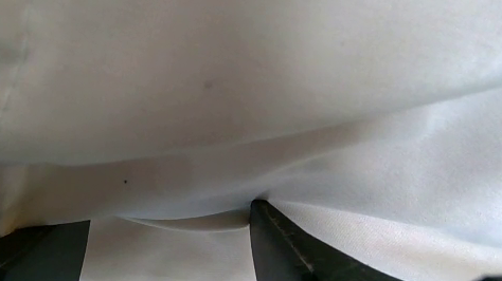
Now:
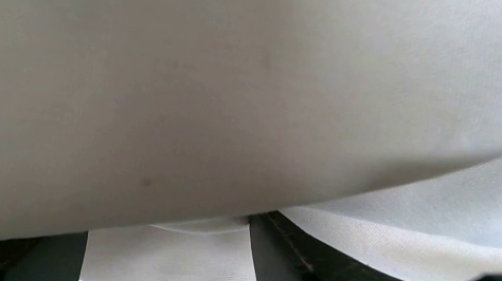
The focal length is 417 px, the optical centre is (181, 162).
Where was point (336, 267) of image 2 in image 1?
on the gripper
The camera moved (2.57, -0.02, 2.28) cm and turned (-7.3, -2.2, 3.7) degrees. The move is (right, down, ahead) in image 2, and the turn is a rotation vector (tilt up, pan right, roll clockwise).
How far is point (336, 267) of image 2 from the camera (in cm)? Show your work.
Match in image 1: it moves with the camera, so can't triangulate
Depth ~ 8.5 cm
